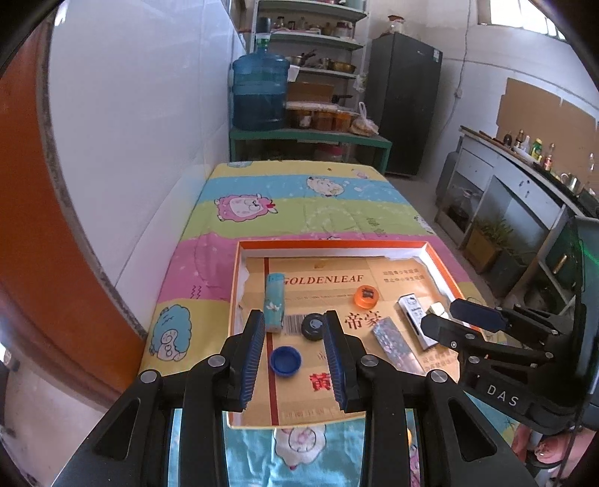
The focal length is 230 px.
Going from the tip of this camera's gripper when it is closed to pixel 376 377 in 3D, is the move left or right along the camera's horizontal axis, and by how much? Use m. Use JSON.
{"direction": "right", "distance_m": 0.027}

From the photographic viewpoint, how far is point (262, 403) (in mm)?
184

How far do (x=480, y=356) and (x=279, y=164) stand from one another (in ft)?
2.120

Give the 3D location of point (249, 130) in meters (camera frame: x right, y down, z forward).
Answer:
(-0.211, -0.585, 0.950)

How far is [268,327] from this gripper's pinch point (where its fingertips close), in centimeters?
11.3

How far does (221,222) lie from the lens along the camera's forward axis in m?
0.390

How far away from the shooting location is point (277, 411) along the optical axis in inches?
7.03

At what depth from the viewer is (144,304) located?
233 mm

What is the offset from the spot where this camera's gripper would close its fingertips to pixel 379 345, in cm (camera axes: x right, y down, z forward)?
(9.5, 6.6, 10.6)

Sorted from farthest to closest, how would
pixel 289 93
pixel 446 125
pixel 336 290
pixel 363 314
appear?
pixel 446 125 → pixel 289 93 → pixel 336 290 → pixel 363 314

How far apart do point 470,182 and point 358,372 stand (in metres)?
1.660

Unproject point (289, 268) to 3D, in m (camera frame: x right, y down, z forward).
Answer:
(-0.008, 0.016, 0.318)

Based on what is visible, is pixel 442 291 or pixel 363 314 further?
pixel 442 291

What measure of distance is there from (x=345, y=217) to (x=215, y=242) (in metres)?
0.242

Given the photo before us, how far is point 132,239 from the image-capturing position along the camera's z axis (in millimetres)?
213

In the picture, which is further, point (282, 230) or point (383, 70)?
point (383, 70)

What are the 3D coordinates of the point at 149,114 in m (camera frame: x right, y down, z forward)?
(-0.189, -0.185, 0.214)

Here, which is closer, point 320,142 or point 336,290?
point 336,290

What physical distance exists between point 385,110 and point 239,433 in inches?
89.23

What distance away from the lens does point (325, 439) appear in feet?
0.525

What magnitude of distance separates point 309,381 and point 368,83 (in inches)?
94.97

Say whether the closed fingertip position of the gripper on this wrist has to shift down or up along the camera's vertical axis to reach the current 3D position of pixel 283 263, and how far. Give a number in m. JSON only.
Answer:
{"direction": "up", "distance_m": 0.026}

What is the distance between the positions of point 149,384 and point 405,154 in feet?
8.167

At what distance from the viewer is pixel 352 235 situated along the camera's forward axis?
1.269ft

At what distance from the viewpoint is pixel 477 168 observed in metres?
1.021

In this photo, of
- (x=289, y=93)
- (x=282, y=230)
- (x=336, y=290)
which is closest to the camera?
(x=336, y=290)

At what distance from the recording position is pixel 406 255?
349mm
